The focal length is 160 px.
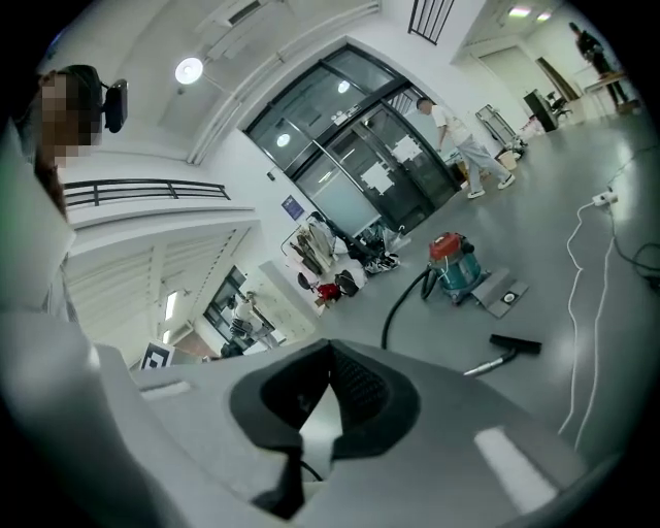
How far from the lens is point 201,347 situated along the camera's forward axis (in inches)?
190.49

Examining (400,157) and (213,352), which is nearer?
(400,157)

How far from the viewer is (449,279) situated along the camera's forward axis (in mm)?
923

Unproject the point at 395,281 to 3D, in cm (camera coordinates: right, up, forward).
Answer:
(83.6, -23.4, 191.8)

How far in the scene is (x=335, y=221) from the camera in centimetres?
330.4

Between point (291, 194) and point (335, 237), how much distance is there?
1.30 m

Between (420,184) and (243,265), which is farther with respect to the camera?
(243,265)

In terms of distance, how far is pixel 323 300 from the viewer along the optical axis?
304.8 cm

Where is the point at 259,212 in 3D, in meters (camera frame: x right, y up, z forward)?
(-1.579, 1.106, 3.170)

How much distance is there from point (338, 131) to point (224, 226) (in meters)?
2.93

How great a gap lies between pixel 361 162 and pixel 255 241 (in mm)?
2887

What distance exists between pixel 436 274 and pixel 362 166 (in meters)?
2.73

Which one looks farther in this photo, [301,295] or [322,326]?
[301,295]

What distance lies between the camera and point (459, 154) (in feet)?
7.83

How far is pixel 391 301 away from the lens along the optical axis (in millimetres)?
1621

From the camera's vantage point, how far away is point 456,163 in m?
2.45

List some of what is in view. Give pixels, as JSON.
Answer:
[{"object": "nozzle", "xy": [516, 345]}]

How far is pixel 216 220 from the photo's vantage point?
7.025 ft
